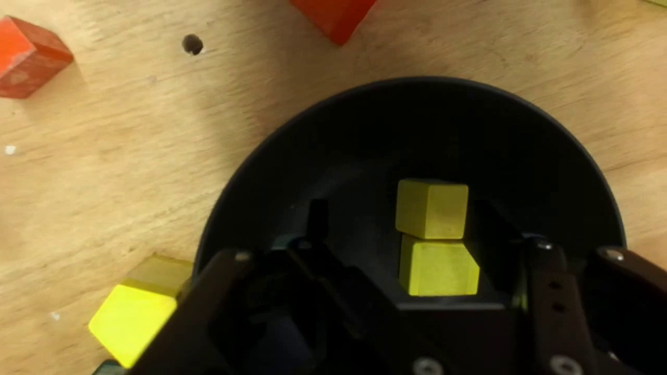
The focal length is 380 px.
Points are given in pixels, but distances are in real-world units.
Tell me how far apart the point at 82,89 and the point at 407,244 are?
0.18m

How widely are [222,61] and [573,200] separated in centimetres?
17.8

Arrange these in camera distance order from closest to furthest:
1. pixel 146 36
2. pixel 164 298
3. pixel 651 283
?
pixel 651 283, pixel 164 298, pixel 146 36

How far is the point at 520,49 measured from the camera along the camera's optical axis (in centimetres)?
19.9

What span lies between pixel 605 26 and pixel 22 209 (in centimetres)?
31.4

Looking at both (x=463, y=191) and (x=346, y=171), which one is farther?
(x=346, y=171)

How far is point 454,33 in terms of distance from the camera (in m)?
0.20

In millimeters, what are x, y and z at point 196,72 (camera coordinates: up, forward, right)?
(58, 189, -68)

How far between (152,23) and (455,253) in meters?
0.18

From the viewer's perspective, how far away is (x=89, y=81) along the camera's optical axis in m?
0.19

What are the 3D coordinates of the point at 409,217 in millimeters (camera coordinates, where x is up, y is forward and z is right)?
(-14, 187, 36)

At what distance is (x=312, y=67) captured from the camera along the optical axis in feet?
0.63

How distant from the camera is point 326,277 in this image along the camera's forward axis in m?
0.10

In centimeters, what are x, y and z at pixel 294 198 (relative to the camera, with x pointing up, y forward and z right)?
(-0.4, 19.6, -2.1)

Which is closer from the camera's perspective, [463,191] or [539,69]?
[463,191]

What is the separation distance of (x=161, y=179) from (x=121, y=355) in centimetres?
8.3

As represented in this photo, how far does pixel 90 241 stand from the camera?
198mm

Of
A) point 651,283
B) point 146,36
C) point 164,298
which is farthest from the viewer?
point 146,36

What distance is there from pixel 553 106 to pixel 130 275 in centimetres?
22.7

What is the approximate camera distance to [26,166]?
19.0 cm

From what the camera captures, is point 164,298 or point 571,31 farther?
point 571,31

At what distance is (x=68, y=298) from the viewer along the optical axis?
0.20 meters

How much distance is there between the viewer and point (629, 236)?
221 mm
